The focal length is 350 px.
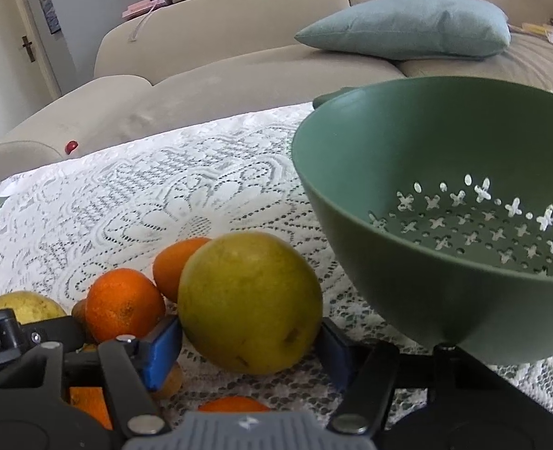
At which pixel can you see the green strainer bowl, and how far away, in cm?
(463,215), 21.3 cm

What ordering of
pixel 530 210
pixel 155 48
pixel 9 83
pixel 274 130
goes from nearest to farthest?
pixel 530 210 → pixel 274 130 → pixel 155 48 → pixel 9 83

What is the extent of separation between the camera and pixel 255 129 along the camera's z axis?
425 mm

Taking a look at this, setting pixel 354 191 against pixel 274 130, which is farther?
pixel 274 130

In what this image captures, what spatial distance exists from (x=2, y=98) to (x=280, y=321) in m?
2.80

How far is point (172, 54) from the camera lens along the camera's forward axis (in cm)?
109.9

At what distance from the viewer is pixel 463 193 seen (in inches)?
8.78

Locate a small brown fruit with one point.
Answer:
(168, 386)

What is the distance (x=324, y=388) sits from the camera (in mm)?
143

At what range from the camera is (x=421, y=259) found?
0.278 feet

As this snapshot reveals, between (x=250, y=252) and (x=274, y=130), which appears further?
(x=274, y=130)

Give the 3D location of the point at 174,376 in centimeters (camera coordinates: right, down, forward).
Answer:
(-4.7, 7.0, 14.6)

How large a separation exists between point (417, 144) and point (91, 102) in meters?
0.95

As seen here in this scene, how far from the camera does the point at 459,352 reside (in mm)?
88

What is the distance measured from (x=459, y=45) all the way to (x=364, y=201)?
1.754 feet

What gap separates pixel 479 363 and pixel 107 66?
1426 millimetres

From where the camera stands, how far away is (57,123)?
0.74 meters

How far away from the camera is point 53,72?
2284 mm

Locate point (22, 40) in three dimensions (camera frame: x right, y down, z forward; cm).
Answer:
(-201.4, -154.8, 196.8)
